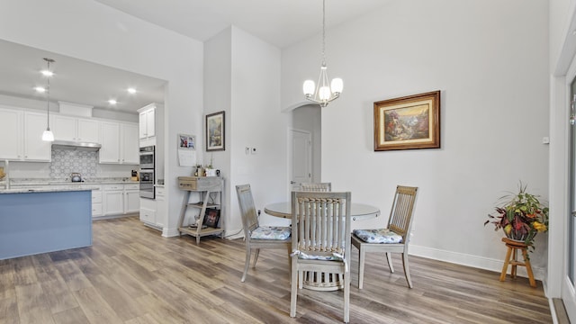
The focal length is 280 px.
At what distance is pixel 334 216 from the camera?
2105mm

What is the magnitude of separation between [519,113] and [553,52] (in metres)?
0.76

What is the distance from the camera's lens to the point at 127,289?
2.60 metres

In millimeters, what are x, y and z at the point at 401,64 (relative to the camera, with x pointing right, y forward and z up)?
(1535, 3709, 1316)

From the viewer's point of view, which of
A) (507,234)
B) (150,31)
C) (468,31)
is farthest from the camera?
(150,31)

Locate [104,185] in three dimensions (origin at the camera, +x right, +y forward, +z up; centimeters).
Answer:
(-426, 639, -55)

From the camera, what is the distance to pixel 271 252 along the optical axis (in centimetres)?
377

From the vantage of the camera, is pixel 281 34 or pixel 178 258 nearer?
pixel 178 258

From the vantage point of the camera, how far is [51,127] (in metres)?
6.06

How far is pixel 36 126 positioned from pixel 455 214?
7.93 meters

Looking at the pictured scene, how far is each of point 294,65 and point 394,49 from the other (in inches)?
74.3

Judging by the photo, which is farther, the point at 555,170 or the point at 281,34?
the point at 281,34

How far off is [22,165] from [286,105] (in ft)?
19.6

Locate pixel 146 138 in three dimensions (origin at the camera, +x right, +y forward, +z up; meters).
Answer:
(-2.94, 5.70, 0.49)

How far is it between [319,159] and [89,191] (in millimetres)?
4414

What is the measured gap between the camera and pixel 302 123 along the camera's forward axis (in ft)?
19.8

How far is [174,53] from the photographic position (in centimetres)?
471

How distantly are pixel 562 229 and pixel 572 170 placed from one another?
49 centimetres

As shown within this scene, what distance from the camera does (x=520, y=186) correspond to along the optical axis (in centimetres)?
290

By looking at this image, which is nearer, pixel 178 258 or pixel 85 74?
pixel 178 258

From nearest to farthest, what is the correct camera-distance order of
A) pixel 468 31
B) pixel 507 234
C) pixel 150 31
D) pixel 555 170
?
pixel 555 170, pixel 507 234, pixel 468 31, pixel 150 31

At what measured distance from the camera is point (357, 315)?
2.11 metres

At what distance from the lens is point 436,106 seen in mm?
3377
